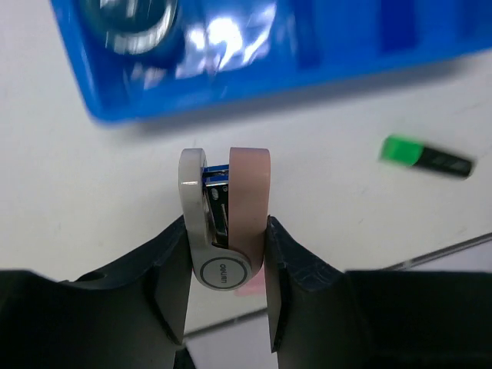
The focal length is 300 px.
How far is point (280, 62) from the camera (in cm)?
28.4
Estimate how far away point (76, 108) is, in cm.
27.8
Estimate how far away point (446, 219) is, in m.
0.351
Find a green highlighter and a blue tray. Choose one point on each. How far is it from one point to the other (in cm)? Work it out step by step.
Green highlighter: at (400, 150), depth ≈ 30.7 cm
Blue tray: at (250, 48), depth ≈ 27.8 cm
Gap in the image plane ≈ 18.0 cm
Depth gap = 30.7 − 27.8 = 2.9 cm
Total distance = √(gap in the image plane² + depth gap²) = √(18.0² + 2.9²) = 18.2 cm
